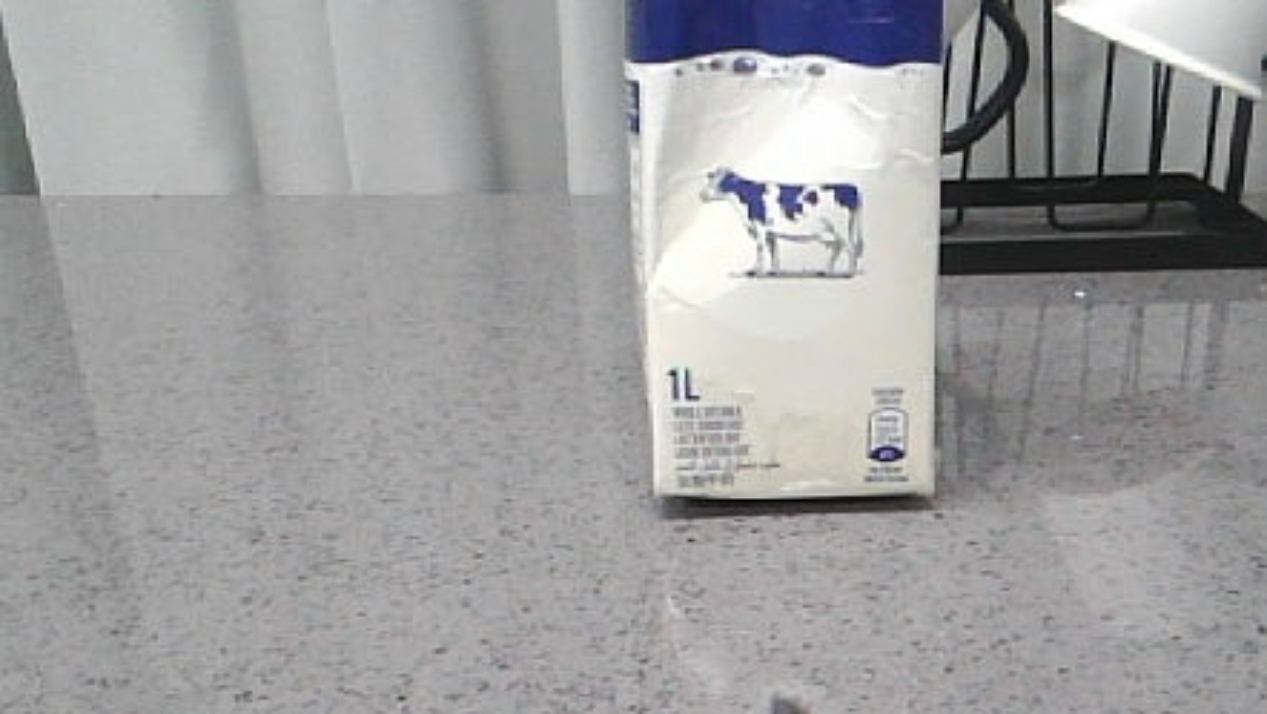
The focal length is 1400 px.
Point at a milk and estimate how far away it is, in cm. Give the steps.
Position in the image: (786, 7)
Endpoints: (632, 192), (938, 192)
Span in pixels = 938 − 632 = 306 px
Actual span ≈ 7.3 cm
Depth = focal length × actual span / span in pixels = 1400 × 7.3 / 306 = 33.4 cm
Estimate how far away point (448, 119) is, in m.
0.741
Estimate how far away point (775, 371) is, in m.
0.352
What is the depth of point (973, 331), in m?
0.518
